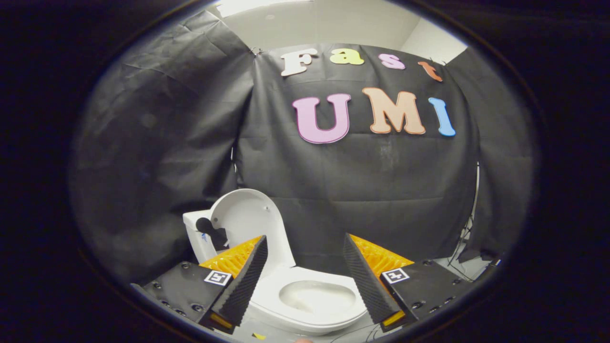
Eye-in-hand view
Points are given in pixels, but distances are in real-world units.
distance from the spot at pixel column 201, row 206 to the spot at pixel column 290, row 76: 97.4 cm
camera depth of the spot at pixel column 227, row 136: 71.4 cm
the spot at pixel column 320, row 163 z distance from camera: 75.6 cm
